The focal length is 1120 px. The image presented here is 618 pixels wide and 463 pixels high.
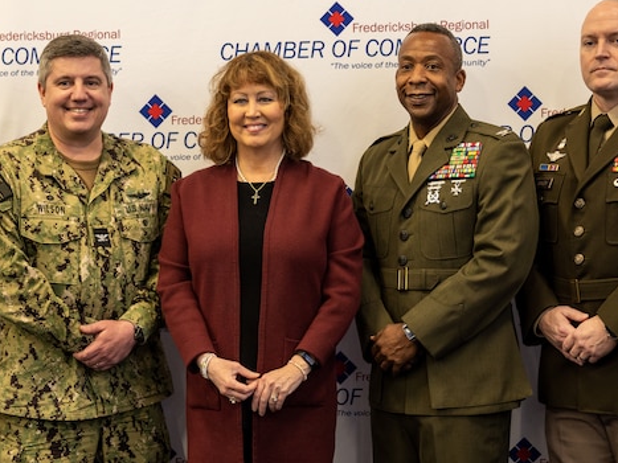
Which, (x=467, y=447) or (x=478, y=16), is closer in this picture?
(x=467, y=447)

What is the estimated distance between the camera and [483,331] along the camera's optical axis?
2876 millimetres

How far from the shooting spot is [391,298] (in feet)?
9.70

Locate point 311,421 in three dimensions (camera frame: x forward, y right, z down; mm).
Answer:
(2839, 7, 487)

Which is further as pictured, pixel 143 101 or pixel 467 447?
pixel 143 101

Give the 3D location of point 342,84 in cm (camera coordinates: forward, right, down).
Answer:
(337, 10, -44)

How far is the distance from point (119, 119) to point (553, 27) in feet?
4.33

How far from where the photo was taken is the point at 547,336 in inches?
115

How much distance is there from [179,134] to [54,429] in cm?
99

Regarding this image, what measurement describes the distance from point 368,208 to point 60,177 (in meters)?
0.83

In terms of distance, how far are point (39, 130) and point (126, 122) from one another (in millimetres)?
321

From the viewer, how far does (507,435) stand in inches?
114

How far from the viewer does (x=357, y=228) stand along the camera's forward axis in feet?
9.60

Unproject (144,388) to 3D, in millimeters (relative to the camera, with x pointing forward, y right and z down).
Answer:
(3034, -450, 430)

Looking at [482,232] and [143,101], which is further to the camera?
[143,101]

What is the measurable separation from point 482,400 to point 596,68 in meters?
0.91

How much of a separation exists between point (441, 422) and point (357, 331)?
0.42 meters

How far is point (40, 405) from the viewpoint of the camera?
2.91 m

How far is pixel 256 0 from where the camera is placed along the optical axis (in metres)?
3.39

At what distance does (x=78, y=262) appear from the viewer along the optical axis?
2.97 metres

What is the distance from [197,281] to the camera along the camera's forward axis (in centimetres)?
288
